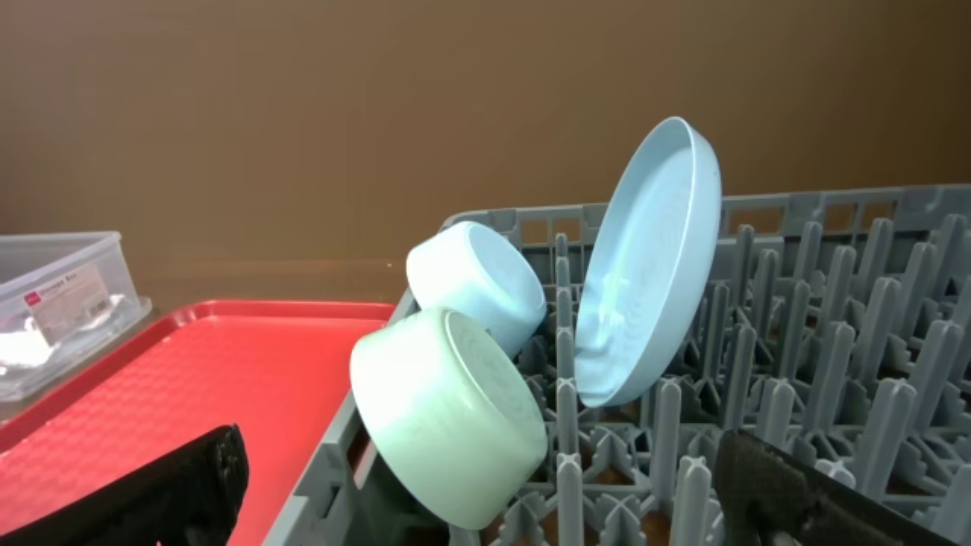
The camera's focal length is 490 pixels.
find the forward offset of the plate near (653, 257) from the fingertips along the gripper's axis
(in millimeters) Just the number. 244
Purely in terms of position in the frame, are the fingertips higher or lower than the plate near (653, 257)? lower
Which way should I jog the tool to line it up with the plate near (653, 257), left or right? right
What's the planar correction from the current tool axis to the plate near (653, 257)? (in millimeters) right 118, down 61
